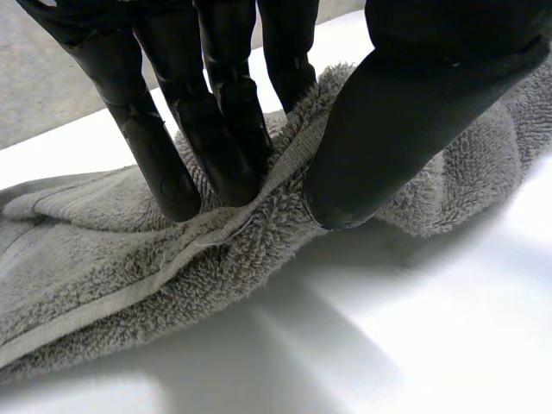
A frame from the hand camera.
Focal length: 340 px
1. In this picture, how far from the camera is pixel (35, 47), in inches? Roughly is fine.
23 in
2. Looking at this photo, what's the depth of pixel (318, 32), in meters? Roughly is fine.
0.78 m
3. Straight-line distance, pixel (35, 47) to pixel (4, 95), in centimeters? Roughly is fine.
10 cm
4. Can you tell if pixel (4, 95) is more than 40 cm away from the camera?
yes
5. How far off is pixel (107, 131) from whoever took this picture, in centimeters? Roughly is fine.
54 cm
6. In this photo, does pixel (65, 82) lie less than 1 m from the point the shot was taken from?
yes
